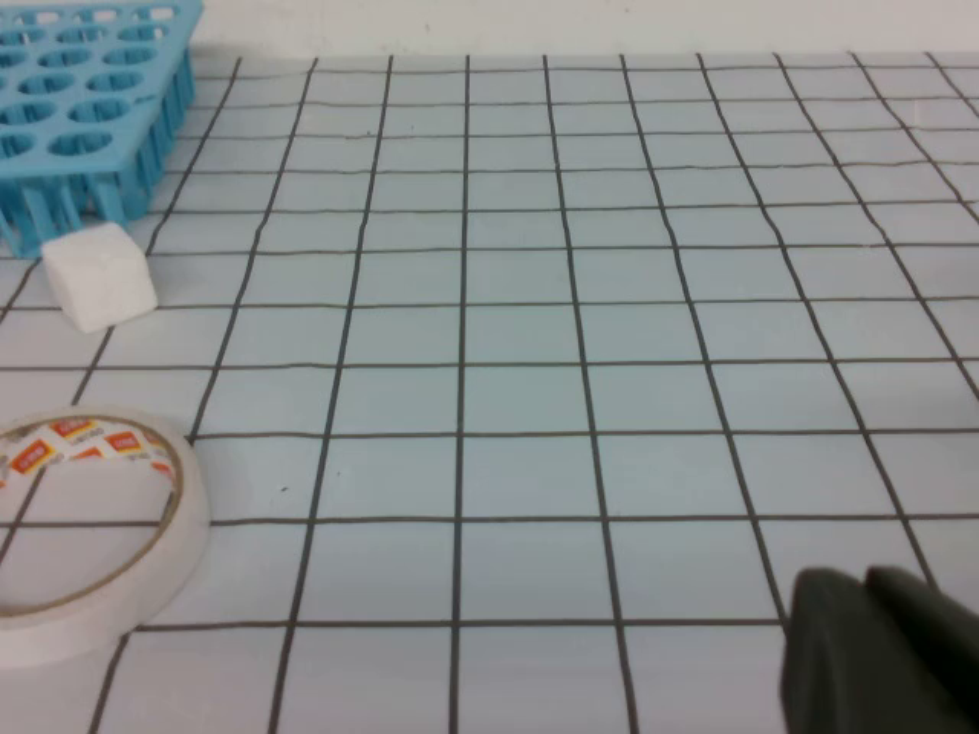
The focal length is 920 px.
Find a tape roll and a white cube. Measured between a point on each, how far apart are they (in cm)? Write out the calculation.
Tape roll: pixel (63, 627), depth ≈ 24.8 cm
White cube: pixel (97, 268), depth ≈ 34.8 cm
Difference across the image ≈ 11.2 cm
Depth difference = 34.8 - 24.8 = 10.0 cm
Total distance = √(difference across the image² + depth difference²) = √(11.2² + 10.0²) = 15.0 cm
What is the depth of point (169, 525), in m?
0.269
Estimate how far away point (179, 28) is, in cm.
46.8
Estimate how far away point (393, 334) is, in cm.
35.8
